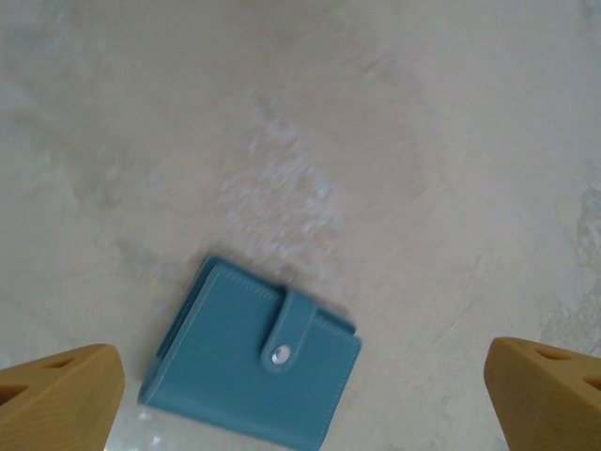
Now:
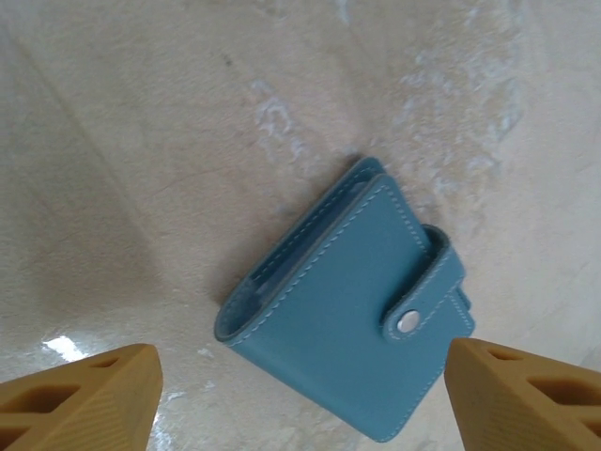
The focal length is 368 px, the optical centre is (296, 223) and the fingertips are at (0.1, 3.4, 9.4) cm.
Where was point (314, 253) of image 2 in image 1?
[183, 328]
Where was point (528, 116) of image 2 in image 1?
[340, 180]
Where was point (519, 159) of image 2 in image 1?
[351, 208]
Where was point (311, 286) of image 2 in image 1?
[190, 349]
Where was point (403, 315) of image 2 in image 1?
[274, 350]
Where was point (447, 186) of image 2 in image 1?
[292, 249]
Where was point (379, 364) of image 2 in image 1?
[275, 390]
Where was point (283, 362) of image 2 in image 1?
[189, 405]
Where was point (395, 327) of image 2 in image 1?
[271, 360]
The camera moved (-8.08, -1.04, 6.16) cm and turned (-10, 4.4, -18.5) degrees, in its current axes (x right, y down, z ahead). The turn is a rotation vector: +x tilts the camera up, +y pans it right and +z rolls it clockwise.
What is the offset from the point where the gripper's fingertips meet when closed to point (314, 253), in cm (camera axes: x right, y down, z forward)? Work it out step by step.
In image 1: (183, 328)
Lens distortion: small
With the camera's turn undone = (183, 328) rotated by (10, -4.4, 18.5) degrees = (137, 219)
Shift in x = 137 - 314 = -177 px
Pixels from centre = 137 - 296 = -159 px
Depth = (focal length * move right - pixels from centre * move ahead) / shift = (368 * (-8.08) - (-159) * 6.16) / (-177) = (-2973.44 - (-979.44)) / (-177) = -1994 / (-177) = 11.3 cm
Right of the camera = (x - centre x) * depth / focal length = (314 - 296) * 11.3 / 368 = 0.6 cm
Down from the camera = (y - centre y) * depth / focal length = (253 - 223) * 11.3 / 368 = 0.9 cm
Offset = (right, down, depth) - fingertips = (0.6, 0.9, 11.3) - (0.1, 3.4, 9.4) = (0.5, -2.5, 1.9) cm
Between the fingers? no
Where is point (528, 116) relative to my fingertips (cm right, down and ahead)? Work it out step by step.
In image 1: (340, 180)
Lens distortion: small
With the camera's turn undone = (340, 180) rotated by (10, -4.4, 18.5) degrees = (335, 127)
Shift in x = 335 - 528 = -193 px
Pixels from centre = 335 - 296 = 39 px
Depth = (focal length * move right - pixels from centre * move ahead) / shift = (368 * (-8.08) - 39 * 6.16) / (-193) = (-2973.44 - 240.24) / (-193) = -3213.68 / (-193) = 16.7 cm
Right of the camera ~ 10.7 cm
Down from the camera ~ -4.9 cm
Offset = (right, down, depth) - fingertips = (10.7, -4.9, 16.7) - (0.1, 3.4, 9.4) = (10.6, -8.3, 7.3) cm
Between the fingers? no
